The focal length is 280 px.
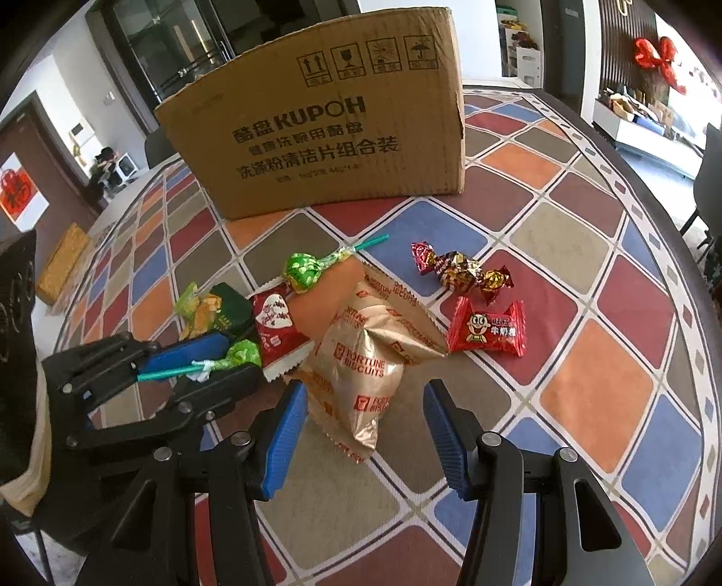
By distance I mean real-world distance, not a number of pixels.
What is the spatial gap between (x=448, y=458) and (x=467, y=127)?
33.9 cm

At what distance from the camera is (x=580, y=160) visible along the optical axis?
0.659 feet

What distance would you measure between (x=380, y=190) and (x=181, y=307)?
18.8 cm

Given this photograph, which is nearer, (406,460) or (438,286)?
(406,460)

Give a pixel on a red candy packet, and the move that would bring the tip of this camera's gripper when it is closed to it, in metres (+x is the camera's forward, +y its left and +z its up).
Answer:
(490,331), offset (-0.002, -0.060, 0.026)

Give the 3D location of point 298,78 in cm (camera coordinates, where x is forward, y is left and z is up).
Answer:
(12.4, 4.2, 14.4)

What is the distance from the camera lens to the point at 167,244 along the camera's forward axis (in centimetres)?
28.3

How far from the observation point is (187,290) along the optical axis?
0.675 feet

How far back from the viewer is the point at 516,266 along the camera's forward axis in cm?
15.8

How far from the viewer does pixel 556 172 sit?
0.644 ft

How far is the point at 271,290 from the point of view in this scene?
0.17 m

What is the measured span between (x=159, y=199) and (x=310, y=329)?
0.49 metres

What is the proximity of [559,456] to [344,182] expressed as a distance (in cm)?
21.8

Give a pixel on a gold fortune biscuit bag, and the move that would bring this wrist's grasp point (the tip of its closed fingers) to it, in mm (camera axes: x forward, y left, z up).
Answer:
(366, 374), offset (-20, 1, 11)

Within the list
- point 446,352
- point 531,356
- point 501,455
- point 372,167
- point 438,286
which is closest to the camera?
point 501,455

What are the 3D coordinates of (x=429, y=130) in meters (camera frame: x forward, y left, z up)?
(0.152, -0.043, 0.119)

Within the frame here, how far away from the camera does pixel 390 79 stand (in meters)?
0.12

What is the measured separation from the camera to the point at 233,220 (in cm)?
25.8

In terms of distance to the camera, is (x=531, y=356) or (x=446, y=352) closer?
(x=446, y=352)
